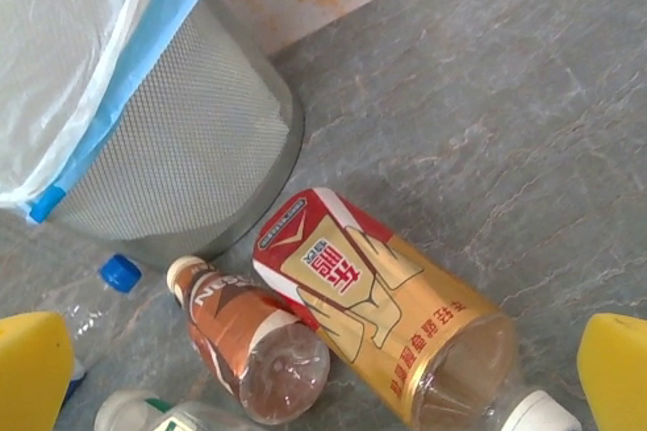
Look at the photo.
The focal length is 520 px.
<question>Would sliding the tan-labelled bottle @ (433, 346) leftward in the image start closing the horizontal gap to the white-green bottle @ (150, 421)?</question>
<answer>yes</answer>
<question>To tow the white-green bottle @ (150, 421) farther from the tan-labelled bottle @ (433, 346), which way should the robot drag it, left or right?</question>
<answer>left</answer>
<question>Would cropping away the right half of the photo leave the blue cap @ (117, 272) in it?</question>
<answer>yes</answer>
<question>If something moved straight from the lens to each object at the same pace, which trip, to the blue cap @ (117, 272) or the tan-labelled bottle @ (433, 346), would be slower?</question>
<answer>the blue cap</answer>
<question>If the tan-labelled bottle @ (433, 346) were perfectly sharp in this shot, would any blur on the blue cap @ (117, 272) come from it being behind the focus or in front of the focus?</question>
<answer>behind the focus</answer>
